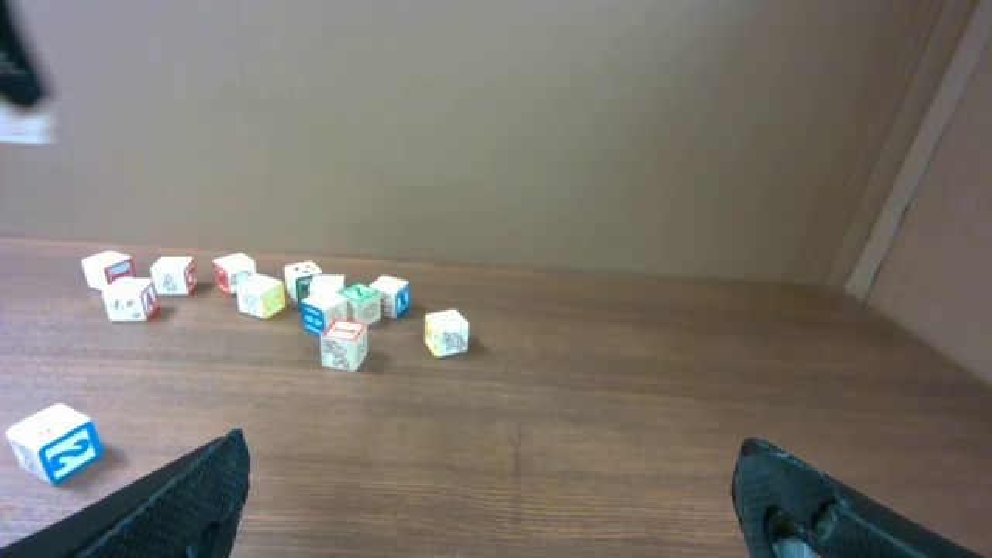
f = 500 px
How far must the arm move sideways so the gripper is aligned with the pale wooden cube at pixel (x=53, y=439) (inches)? Leave out the unit. Use signs: + is right.
Answer: -10.0
Along the approach vector, what's the offset from the TCP to the pale wooden cube at pixel (x=53, y=439) (inches)? Leave out the unit.
Answer: 5.9
